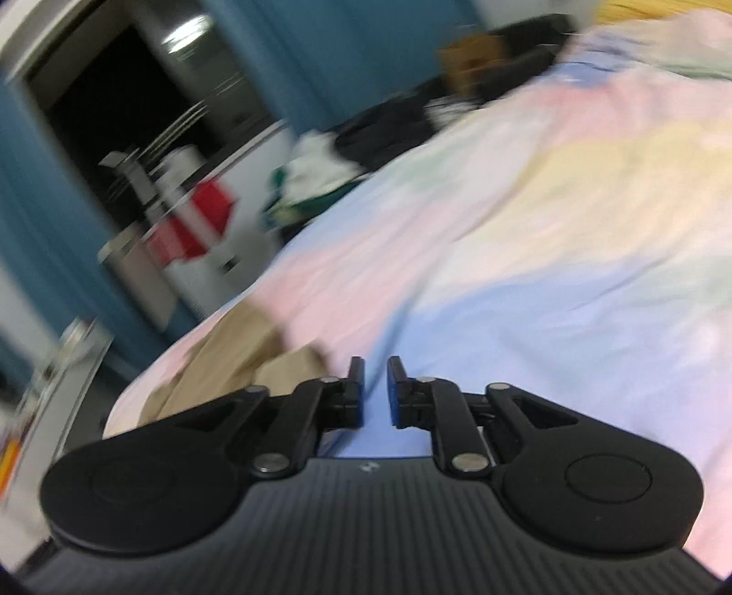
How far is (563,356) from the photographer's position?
228 mm

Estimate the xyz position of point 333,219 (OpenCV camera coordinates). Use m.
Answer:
(-0.068, -0.117, 0.593)

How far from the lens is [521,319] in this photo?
27.4 centimetres

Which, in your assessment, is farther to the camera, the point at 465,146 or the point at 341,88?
the point at 341,88

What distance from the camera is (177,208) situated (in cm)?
100.4

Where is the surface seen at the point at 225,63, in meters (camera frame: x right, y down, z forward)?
(-0.753, -1.146, 1.360)

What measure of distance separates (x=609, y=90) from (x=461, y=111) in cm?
91.1

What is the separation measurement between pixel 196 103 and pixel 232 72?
245mm

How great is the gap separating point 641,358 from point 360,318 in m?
0.29

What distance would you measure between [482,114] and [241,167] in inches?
49.84

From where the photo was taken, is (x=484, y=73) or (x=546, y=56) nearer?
(x=546, y=56)

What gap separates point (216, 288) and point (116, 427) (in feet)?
3.77

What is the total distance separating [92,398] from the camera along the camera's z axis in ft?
4.58

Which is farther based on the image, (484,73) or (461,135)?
(484,73)

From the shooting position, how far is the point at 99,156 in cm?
136.9

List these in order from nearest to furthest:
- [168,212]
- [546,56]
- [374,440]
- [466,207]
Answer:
[374,440], [466,207], [546,56], [168,212]

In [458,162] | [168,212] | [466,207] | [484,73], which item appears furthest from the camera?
[484,73]

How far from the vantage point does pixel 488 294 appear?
316 millimetres

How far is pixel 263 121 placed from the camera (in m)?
1.52

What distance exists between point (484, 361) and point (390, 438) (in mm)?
98

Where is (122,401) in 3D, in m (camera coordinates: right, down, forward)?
(-0.530, 0.246, 0.552)

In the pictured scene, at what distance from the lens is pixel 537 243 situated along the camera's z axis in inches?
12.95

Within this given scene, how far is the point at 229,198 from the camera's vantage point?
4.153 feet
